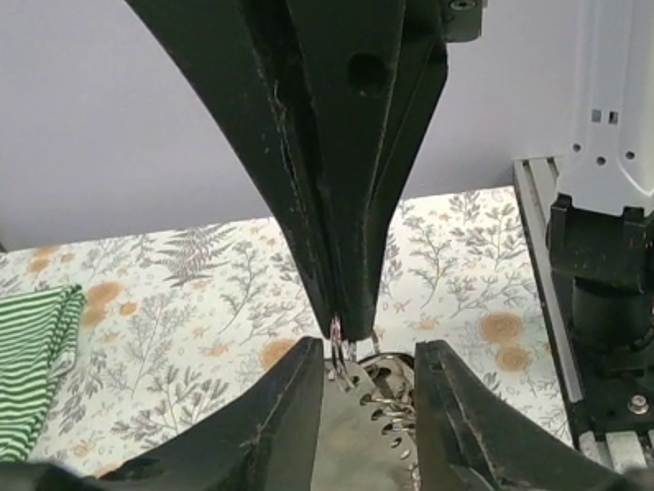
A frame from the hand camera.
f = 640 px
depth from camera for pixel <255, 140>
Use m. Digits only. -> 0.126
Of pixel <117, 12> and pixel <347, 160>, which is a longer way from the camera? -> pixel <117, 12>
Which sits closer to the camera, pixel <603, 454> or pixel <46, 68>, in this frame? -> pixel <603, 454>
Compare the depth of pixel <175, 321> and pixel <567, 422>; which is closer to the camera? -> pixel <567, 422>
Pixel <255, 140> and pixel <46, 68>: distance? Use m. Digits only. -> 0.752
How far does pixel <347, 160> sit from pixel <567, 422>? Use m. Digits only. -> 0.408
